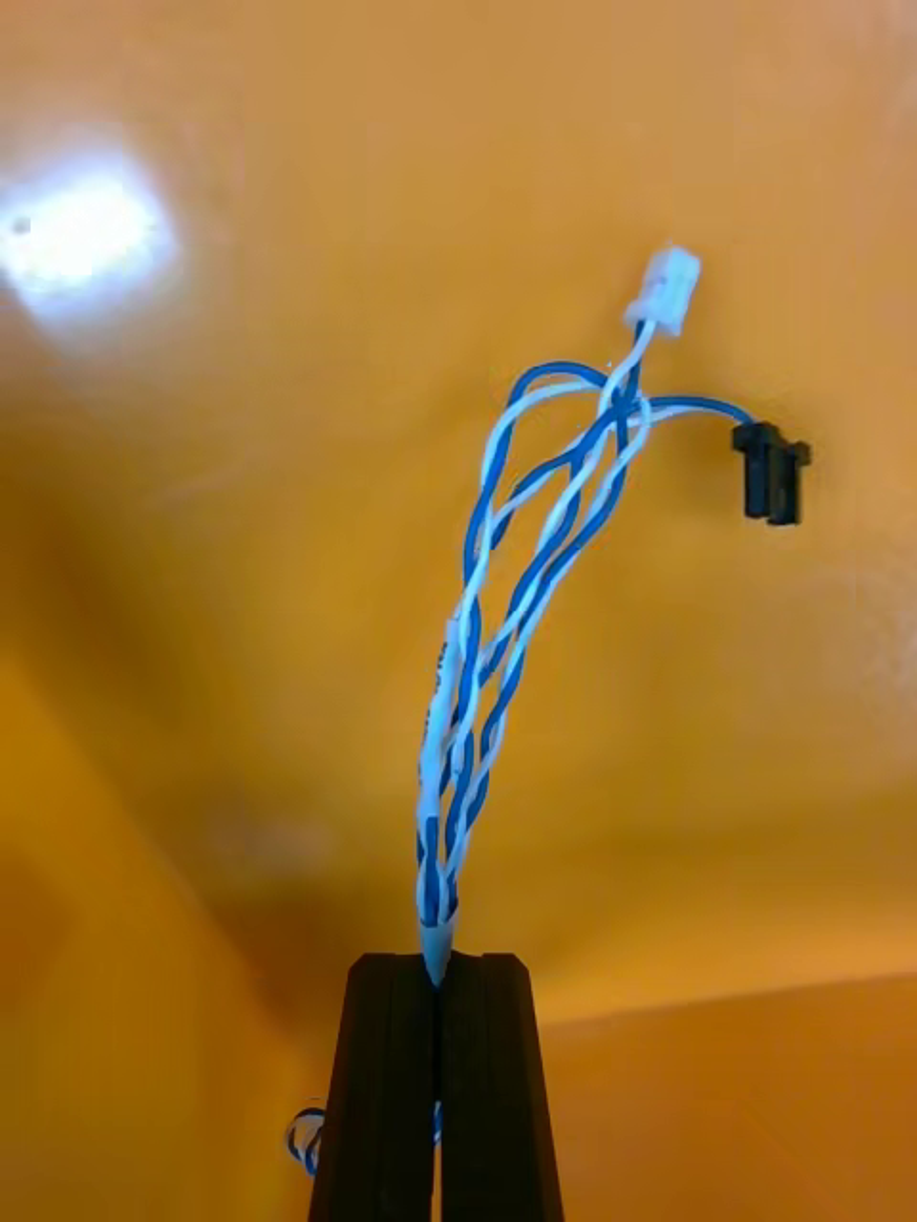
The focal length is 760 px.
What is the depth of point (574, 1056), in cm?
15.4
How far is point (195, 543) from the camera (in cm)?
11.4
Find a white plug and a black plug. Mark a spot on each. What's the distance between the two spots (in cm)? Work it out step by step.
White plug: at (665, 289), depth ≈ 8.7 cm
Black plug: at (774, 470), depth ≈ 9.4 cm
Gap in the image plane ≈ 2.5 cm
Depth gap = 9.4 - 8.7 = 0.7 cm
Total distance = sqrt(gap in the image plane^2 + depth gap^2) = sqrt(2.5^2 + 0.7^2) = 2.6 cm
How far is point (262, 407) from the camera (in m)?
0.103
